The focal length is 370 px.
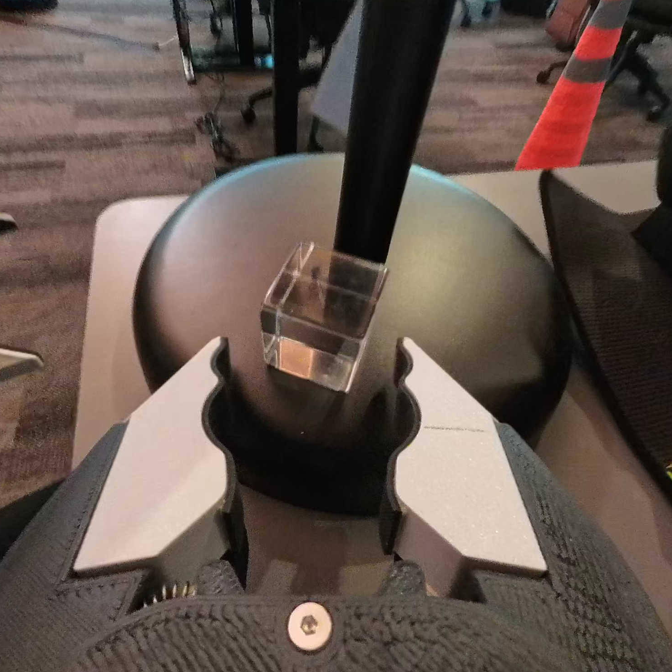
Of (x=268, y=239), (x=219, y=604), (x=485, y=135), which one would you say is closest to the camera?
(x=219, y=604)

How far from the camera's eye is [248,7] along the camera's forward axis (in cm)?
192.8

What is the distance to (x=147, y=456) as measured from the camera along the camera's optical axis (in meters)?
0.08

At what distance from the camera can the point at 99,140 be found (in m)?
1.57

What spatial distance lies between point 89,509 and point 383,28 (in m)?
0.15

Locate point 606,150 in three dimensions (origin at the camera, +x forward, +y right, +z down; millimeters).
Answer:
(2002, 1319, -886)

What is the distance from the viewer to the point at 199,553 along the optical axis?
62 millimetres

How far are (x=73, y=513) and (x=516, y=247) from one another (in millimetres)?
241

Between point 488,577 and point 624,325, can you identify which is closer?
point 488,577

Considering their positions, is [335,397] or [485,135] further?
[485,135]

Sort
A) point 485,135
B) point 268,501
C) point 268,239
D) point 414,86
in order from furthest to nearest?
1. point 485,135
2. point 268,239
3. point 268,501
4. point 414,86

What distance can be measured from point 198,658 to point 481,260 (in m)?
0.22

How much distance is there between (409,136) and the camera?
147mm

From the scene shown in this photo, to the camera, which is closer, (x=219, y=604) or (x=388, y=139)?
(x=219, y=604)

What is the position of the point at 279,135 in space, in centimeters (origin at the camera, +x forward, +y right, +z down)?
(140.0, -21.2, -71.1)

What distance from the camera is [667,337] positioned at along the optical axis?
0.23m

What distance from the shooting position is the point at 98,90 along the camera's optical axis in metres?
1.82

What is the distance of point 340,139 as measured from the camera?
1.79 meters

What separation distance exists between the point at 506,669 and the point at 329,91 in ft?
4.70

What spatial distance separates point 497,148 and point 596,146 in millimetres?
541

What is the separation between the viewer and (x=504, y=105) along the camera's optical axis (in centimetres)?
219.6

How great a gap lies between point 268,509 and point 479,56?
319.3cm

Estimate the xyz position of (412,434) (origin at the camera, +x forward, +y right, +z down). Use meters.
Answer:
(0.088, 0.018, 0.025)
